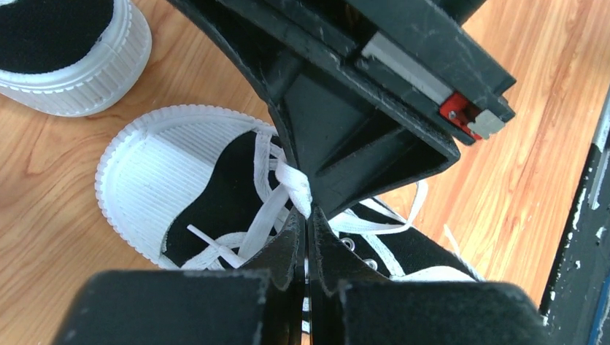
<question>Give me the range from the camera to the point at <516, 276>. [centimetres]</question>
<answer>26.3 centimetres.</answer>
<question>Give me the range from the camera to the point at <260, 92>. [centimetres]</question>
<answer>9.1 centimetres.</answer>
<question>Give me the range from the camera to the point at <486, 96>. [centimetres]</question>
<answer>8.0 centimetres.</answer>
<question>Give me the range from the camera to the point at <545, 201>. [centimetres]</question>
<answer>27.9 centimetres.</answer>
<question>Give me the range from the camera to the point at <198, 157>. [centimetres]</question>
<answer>15.4 centimetres.</answer>
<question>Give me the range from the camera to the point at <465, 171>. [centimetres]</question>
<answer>25.3 centimetres.</answer>
